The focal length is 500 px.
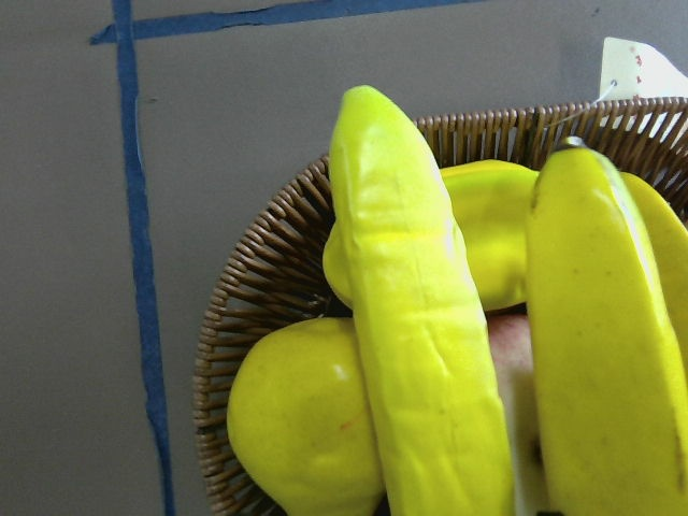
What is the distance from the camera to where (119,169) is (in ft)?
0.81

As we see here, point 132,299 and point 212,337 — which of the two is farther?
point 132,299

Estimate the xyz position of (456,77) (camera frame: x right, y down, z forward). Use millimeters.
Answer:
(57, -91, 255)

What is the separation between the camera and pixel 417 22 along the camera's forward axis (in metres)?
0.26

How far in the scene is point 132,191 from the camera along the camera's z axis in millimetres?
247

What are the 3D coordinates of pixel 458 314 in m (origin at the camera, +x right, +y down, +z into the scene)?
(0.032, 0.016, 0.140)

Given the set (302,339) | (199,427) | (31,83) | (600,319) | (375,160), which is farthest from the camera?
(31,83)

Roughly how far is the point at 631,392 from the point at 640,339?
13mm

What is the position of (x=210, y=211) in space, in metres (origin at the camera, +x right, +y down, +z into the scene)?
(-0.067, -0.022, 0.247)

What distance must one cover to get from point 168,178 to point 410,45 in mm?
140

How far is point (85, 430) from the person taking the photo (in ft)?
0.79

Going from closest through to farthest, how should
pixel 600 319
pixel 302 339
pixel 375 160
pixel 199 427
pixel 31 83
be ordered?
pixel 600 319 → pixel 375 160 → pixel 302 339 → pixel 199 427 → pixel 31 83

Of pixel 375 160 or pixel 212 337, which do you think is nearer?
pixel 375 160

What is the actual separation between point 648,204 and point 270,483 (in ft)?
0.56

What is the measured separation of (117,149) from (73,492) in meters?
0.17

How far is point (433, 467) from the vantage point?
0.13 meters

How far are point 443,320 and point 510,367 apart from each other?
3.5 centimetres

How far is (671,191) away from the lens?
23.7 centimetres

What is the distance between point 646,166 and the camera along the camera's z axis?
23.0 centimetres

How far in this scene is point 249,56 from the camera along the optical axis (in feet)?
0.83

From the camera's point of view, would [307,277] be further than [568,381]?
Yes

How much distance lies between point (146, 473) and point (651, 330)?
0.22 metres

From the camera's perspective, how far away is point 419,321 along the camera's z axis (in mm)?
138
